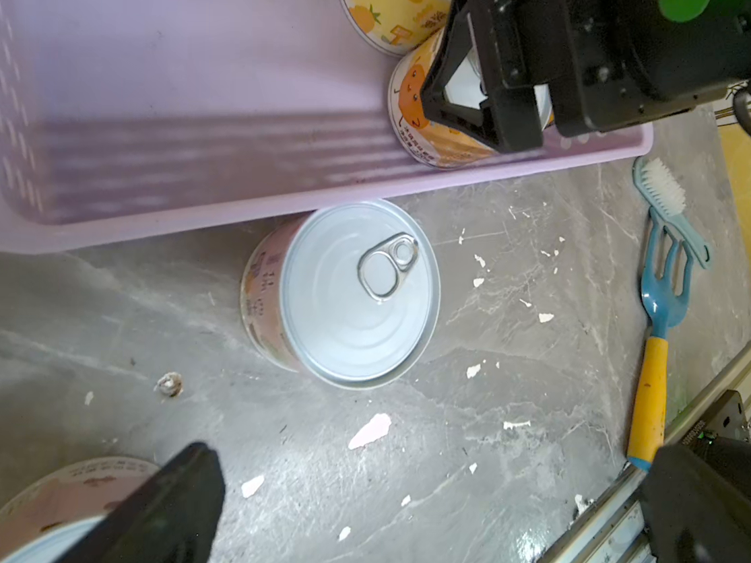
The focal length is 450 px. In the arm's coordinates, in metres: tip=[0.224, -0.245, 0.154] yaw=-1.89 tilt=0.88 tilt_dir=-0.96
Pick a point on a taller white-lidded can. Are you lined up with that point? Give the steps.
Taller white-lidded can: pixel (341, 289)
Spot straight below the gripper: (242, 381)
Gap right in the image ≈ 0.021 m
Gap up in the image ≈ 0.039 m
Image right, in the arm's axes = (cos(yaw), sin(yaw)) = (cos(-1.89), sin(-1.89)) = (-0.314, -0.949)
Image up, in the arm's axes = (-sin(yaw), cos(yaw)) = (0.949, -0.314)
Move = gap right × image right + gap up × image up = 0.021 × (-0.314, -0.949) + 0.039 × (0.949, -0.314) = (0.030, -0.032) m
New position = tip + move = (0.224, -0.245) + (0.030, -0.032) = (0.254, -0.277) m
Distance to move = √(0.030² + (-0.032)²) = 0.044 m
Lined up (within 0.02 m)? 0.044 ≥ 0.02, so no
